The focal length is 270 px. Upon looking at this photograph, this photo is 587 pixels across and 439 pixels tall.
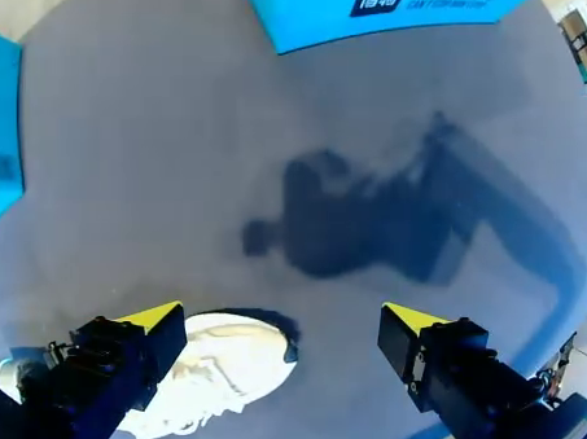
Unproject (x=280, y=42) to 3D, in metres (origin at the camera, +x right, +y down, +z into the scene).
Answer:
(-0.011, -0.176, 0.229)

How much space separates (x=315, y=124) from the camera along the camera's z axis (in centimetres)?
26.4

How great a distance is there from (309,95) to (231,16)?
0.460 feet

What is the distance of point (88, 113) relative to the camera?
0.251 meters

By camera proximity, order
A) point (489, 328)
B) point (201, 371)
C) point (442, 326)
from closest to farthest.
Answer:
point (442, 326) < point (201, 371) < point (489, 328)

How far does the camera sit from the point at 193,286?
27.5 cm

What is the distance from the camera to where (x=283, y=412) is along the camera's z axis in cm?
29.3

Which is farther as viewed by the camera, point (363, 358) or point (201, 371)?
point (363, 358)

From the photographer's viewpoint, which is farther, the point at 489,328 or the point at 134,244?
the point at 489,328

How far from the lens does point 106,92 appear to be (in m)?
0.250

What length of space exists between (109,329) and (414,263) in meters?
0.288

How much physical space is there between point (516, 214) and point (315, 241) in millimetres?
286

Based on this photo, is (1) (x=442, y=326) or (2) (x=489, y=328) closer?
(1) (x=442, y=326)

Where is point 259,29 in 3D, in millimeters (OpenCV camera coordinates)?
(-36, -213, 251)

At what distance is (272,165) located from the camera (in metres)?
0.267

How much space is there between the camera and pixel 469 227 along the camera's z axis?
0.923 ft

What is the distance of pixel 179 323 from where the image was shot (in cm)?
10.4

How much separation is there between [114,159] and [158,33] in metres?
0.166

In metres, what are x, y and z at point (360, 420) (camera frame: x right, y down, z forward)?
(0.097, 0.283, 0.299)

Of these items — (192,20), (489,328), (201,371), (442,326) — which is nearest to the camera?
(442,326)

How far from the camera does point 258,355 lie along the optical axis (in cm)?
22.6

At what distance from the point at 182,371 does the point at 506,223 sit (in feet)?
1.347

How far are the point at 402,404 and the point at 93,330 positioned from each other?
393 millimetres
